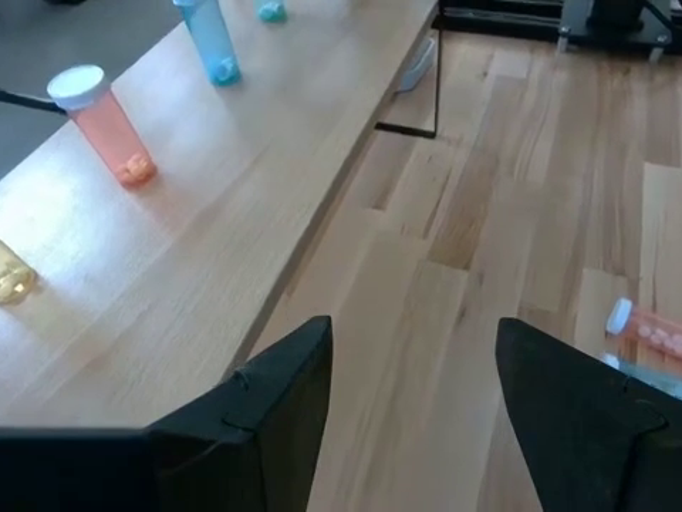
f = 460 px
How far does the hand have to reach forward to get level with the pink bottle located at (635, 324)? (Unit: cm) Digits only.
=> 20.3
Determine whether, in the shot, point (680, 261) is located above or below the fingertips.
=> above
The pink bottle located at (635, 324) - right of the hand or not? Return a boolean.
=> true
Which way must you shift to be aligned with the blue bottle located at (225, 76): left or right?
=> left
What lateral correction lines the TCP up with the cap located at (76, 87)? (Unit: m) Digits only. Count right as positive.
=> -0.155
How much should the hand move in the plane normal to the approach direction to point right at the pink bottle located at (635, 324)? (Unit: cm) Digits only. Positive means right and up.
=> (17.5, -10.3)
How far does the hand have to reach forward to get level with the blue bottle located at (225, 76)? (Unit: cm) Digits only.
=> 23.6
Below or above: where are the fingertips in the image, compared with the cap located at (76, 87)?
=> below
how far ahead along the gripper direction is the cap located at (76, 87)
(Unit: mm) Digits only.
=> 134
